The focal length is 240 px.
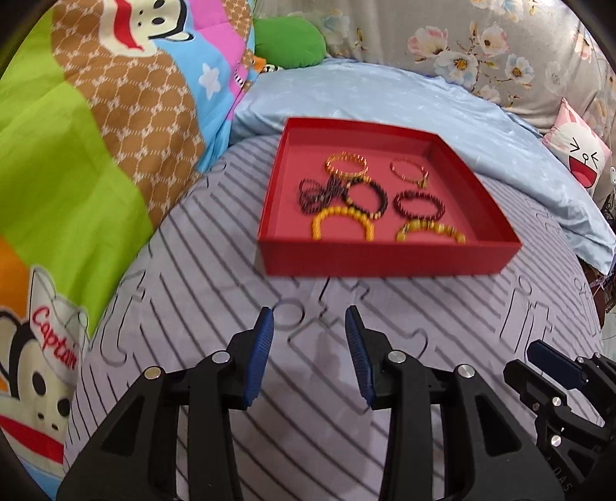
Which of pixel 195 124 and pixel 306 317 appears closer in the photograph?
pixel 306 317

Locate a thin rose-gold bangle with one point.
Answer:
[408, 172]

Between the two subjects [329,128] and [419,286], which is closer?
[419,286]

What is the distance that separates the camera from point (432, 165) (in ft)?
1.061

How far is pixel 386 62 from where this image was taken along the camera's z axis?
776 millimetres

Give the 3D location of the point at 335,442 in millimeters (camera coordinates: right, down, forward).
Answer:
(18, 124, 115)

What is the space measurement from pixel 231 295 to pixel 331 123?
275 millimetres

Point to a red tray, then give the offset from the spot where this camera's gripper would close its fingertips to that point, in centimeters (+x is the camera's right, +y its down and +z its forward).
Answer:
[385,262], offset (6.0, -2.6, 4.4)

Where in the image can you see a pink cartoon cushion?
(581, 154)

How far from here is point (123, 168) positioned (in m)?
0.185

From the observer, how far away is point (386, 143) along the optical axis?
0.329 meters

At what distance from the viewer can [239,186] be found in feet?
0.893

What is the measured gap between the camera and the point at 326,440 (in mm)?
116

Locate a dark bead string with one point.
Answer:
[320, 193]

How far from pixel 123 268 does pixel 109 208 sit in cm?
6.3

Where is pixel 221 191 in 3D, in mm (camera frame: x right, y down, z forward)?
(-103, -71, 266)

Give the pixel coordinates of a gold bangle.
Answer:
(345, 165)

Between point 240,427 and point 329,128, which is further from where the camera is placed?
point 329,128

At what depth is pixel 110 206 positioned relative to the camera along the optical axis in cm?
17.3

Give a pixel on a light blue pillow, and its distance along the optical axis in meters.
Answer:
(385, 96), 0.468 meters

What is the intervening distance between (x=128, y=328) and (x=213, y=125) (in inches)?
12.26

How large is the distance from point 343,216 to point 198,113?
0.251 meters

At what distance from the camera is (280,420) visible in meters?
0.124
